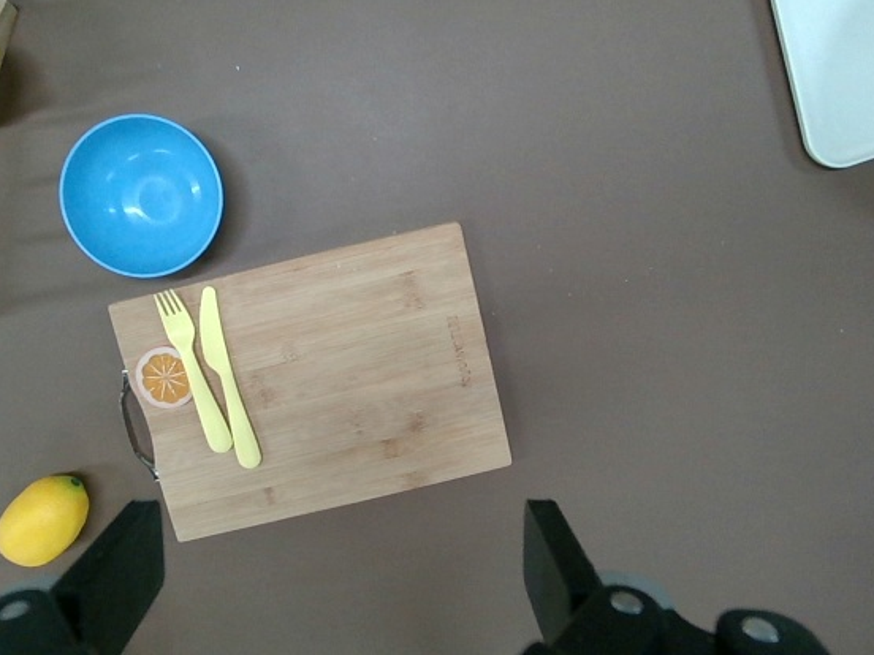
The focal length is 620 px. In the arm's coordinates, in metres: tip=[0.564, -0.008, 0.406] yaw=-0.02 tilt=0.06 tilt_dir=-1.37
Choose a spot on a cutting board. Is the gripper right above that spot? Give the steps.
Cutting board: at (358, 345)
Spot straight below the gripper: (367, 288)
Offset right in the picture ≈ -0.009 m
Offset up in the picture ≈ -0.053 m
Picture right, in the arm's axes = (cos(yaw), sin(yaw)) = (cos(-0.02), sin(-0.02)) = (1.000, -0.020)
Picture up, in the arm's axes = (-sin(yaw), cos(yaw)) = (0.020, 1.000)
Move = offset right × picture right + offset up × picture up = -0.009 × (1.000, -0.020) + (-0.053) × (0.020, 1.000) = (-0.010, -0.053) m
Goal = tip + move = (0.564, -0.008) + (-0.010, -0.053) = (0.554, -0.061) m
Length of the move = √((-0.010)² + (-0.053)²) = 0.054 m
Lined up (within 0.02 m)? 0.054 ≥ 0.02, so no
